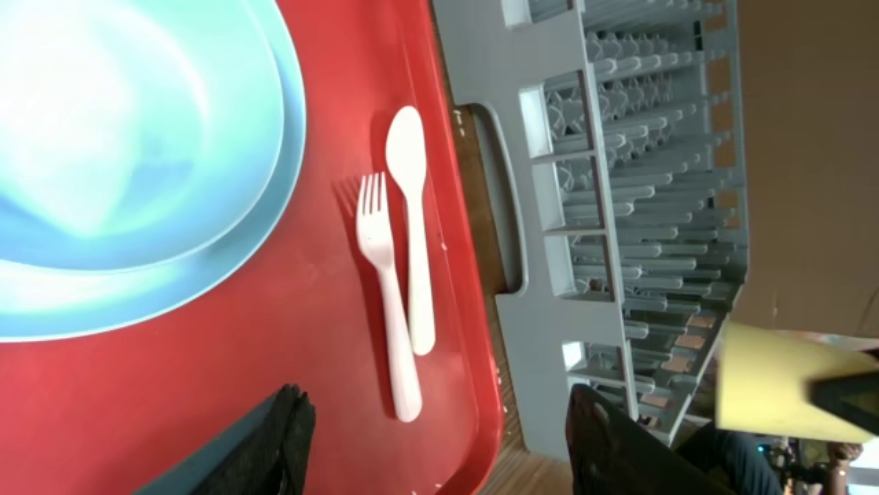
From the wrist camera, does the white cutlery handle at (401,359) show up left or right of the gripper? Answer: Left.
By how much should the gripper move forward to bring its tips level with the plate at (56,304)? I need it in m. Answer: 0.060 m.
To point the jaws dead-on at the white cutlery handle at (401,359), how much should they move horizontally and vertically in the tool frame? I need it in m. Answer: 0.023 m left / 0.111 m down.
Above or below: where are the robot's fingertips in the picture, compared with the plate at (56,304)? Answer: Below.
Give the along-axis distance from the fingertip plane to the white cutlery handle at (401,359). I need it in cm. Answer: 14.8 cm.
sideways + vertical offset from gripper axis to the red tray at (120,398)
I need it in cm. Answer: 13.0 cm left / 6.1 cm down.
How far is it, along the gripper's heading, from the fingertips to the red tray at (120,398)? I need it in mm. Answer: 63 mm.
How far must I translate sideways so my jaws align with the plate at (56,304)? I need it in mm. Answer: 135 mm left.
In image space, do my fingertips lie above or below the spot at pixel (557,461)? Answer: Above.
